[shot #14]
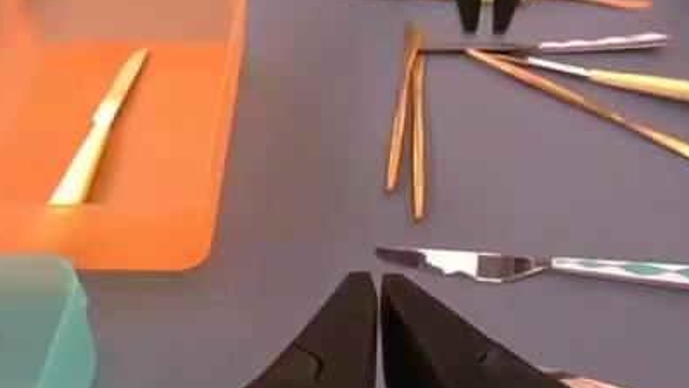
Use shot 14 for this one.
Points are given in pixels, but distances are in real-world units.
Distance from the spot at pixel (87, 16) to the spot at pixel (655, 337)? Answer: 467 millimeters.
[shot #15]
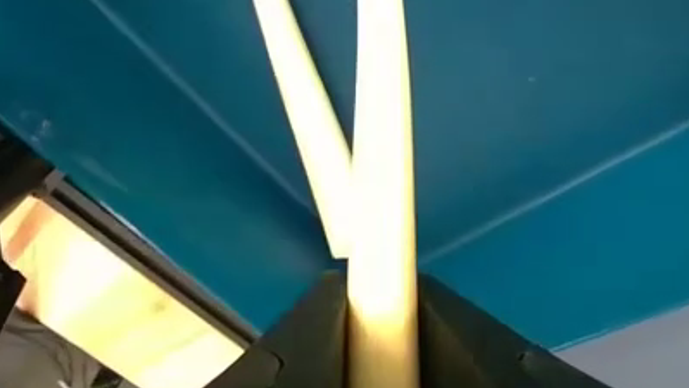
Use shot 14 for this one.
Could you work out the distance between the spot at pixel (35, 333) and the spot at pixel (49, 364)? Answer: 62 millimeters.
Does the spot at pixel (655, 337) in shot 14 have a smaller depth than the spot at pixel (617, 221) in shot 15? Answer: No.
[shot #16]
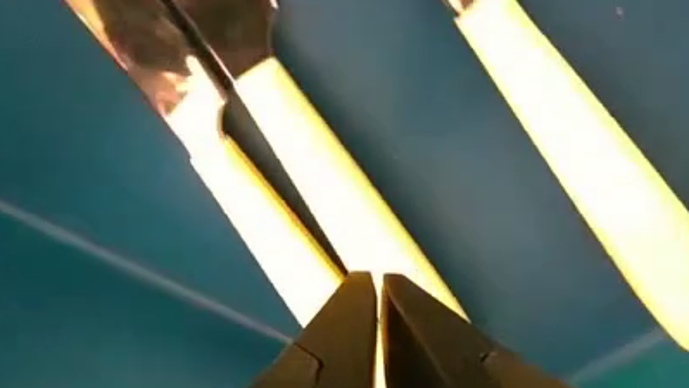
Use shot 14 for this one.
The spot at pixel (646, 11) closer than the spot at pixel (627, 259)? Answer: No.
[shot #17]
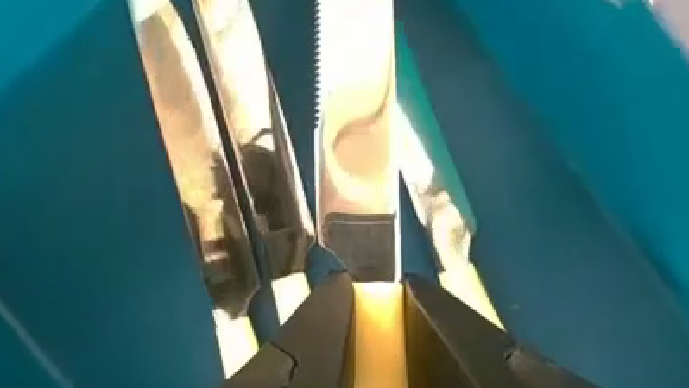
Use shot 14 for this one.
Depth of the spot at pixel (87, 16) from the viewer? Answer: 451 millimeters.
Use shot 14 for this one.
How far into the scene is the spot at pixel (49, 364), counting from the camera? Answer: 235 millimeters.
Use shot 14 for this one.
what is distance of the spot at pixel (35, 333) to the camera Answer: 286 millimeters.
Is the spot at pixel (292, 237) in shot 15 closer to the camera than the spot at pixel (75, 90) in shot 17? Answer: No.
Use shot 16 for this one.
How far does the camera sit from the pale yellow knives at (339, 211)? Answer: 126 millimeters.
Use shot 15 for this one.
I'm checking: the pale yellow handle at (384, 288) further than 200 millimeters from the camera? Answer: No.
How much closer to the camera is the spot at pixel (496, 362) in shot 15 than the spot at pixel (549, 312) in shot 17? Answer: 98 millimeters.
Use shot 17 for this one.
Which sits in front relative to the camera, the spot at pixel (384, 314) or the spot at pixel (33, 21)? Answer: The spot at pixel (384, 314).
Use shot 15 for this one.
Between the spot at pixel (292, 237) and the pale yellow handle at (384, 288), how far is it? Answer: 142 millimeters.
